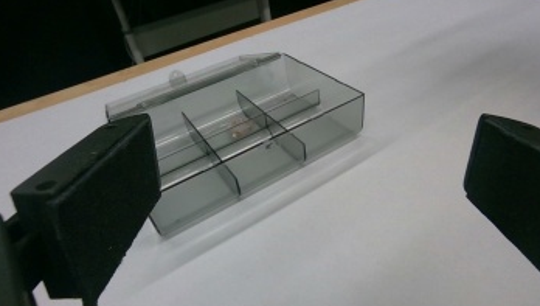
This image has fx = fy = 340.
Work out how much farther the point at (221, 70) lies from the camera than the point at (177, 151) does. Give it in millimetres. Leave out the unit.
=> 126
